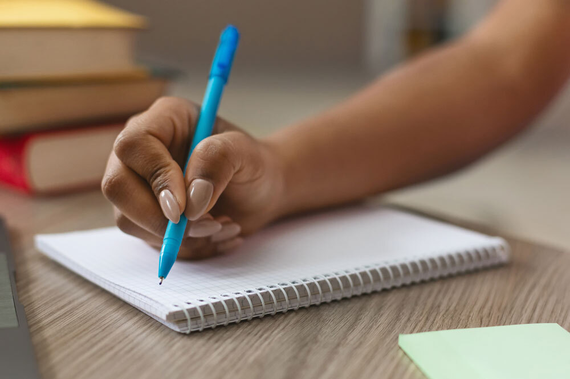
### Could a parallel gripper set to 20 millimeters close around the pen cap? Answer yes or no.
yes

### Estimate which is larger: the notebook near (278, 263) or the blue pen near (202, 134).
notebook

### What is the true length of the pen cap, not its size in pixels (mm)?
29

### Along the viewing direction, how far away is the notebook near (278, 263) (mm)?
472

